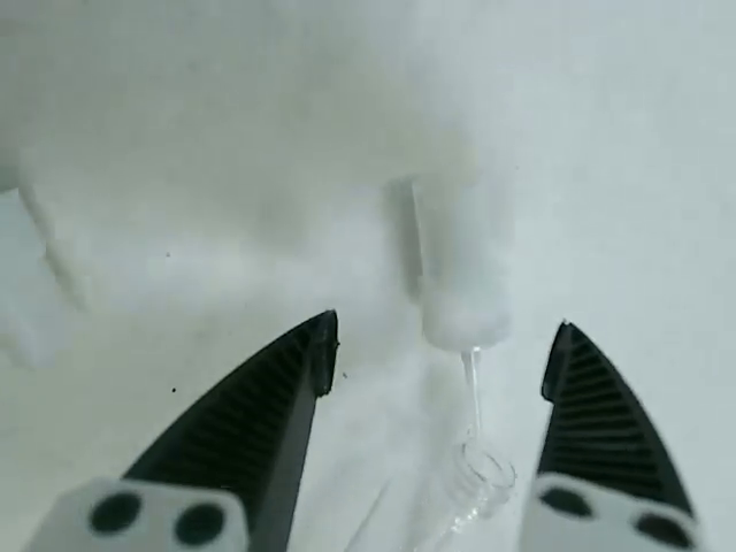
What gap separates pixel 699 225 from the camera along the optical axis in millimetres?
149

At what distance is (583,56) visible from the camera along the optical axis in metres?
0.134

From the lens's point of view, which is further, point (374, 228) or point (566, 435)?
point (374, 228)

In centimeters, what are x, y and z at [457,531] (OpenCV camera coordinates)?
(2.8, 9.4, 19.1)

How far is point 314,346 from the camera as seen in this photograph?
122 mm

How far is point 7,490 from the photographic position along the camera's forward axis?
185mm

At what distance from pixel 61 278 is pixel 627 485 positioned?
0.513ft

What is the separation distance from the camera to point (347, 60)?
0.134m

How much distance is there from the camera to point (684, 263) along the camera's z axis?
153 millimetres

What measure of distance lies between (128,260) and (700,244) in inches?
6.59

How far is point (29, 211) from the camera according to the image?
148mm

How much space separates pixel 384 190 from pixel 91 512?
0.102m

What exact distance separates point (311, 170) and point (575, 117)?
7.3 cm

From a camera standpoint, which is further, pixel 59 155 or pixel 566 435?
pixel 59 155

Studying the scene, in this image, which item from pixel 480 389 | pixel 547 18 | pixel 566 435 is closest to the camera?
pixel 566 435

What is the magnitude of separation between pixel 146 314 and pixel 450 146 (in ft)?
0.341

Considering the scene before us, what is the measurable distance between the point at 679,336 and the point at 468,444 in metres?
0.075

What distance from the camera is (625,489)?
8.0 cm

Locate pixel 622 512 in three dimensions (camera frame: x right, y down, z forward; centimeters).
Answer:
(3.4, 3.3, 7.3)

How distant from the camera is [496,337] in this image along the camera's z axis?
6.21 inches

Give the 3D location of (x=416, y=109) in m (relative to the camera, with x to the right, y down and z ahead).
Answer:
(0.010, -0.044, 0.138)

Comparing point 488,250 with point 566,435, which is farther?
point 488,250

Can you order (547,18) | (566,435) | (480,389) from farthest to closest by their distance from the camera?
(480,389), (547,18), (566,435)
